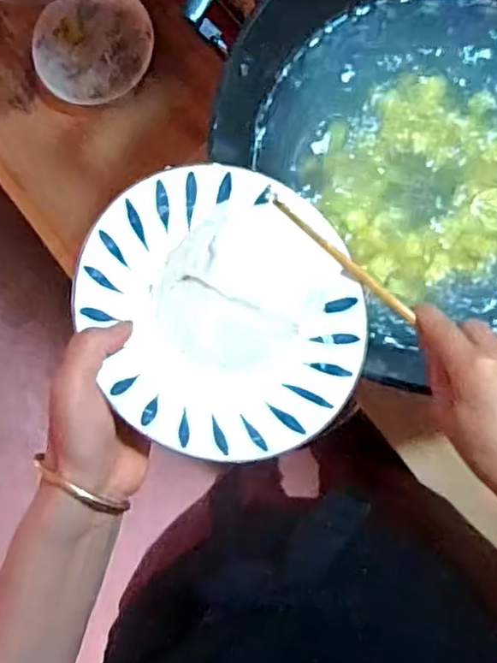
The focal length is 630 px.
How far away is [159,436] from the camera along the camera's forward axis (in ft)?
1.235

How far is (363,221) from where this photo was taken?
560mm

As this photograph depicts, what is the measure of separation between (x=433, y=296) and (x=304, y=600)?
28.1 centimetres

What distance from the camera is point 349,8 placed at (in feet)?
1.833

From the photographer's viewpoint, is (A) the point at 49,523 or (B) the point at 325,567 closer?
(A) the point at 49,523

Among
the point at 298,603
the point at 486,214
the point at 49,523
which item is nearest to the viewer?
the point at 49,523

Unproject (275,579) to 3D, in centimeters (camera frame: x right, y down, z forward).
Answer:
(1.6, 15.2, 40.4)

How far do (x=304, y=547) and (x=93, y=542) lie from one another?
13.6 cm

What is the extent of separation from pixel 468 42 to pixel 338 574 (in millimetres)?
457

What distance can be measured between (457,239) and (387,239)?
5.9 centimetres

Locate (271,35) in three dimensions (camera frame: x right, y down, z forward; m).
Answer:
(0.021, -0.268, 0.555)

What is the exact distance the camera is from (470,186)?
55.4 centimetres

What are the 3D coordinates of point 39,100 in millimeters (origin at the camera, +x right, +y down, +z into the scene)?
(-325, -359, 943)

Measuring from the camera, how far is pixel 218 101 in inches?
21.50

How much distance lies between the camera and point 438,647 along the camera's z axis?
14.81 inches

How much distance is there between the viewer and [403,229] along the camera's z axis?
55.9cm

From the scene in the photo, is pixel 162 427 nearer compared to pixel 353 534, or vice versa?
pixel 162 427

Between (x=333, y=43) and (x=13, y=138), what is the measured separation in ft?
1.721

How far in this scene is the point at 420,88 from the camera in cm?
55.9

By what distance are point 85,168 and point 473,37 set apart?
1.922 feet

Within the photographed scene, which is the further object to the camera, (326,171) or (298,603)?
(326,171)

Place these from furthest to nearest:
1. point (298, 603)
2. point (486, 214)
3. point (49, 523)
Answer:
point (486, 214) → point (298, 603) → point (49, 523)

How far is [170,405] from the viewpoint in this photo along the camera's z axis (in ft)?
1.340
